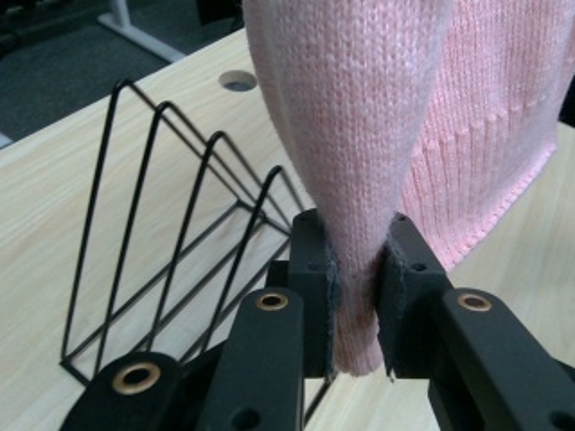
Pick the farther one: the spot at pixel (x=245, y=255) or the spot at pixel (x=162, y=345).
The spot at pixel (x=245, y=255).
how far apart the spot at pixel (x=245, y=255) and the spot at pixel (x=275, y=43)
288 millimetres.
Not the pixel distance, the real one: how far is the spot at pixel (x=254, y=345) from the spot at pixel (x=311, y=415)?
244 millimetres.
